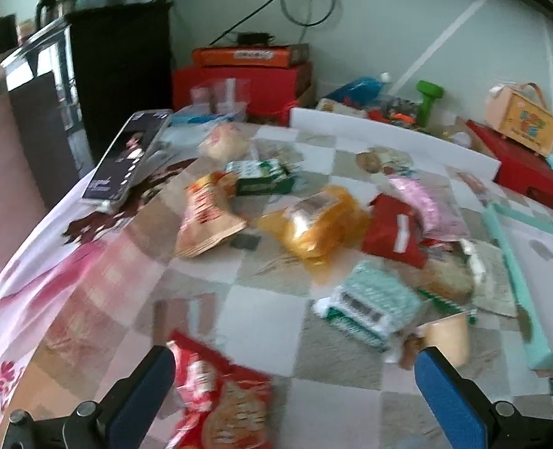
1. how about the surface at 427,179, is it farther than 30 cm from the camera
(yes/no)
Yes.
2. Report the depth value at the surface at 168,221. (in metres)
About 0.269 m.
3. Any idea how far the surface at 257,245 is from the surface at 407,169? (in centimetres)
About 26.9 cm.
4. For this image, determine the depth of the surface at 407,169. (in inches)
About 15.3 in.
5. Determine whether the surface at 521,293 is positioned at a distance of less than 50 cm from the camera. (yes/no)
Yes.
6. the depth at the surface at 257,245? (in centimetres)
About 25.9 cm.
